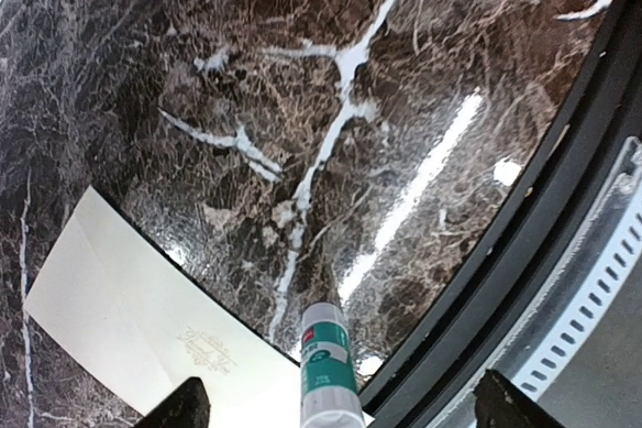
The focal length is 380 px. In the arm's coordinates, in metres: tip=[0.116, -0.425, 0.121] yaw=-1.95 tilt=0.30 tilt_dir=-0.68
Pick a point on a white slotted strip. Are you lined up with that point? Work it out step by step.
White slotted strip: pixel (582, 315)
Spot straight below the gripper: (323, 278)
Gap right in the picture ≈ 0.174 m
Gap up in the picture ≈ -0.043 m
Picture right, in the arm's axes = (cos(yaw), sin(yaw)) = (cos(-1.95), sin(-1.95)) = (-0.370, -0.929)
Picture up, in the arm's axes = (-sin(yaw), cos(yaw)) = (0.929, -0.370)
Move = gap right × picture right + gap up × picture up = 0.174 × (-0.370, -0.929) + (-0.043) × (0.929, -0.370) = (-0.104, -0.146) m
Goal = tip + move = (0.116, -0.425) + (-0.104, -0.146) = (0.012, -0.571) m
Length of the move = √((-0.104)² + (-0.146)²) = 0.179 m
Lined up (within 0.02 m)? 0.179 ≥ 0.02, so no
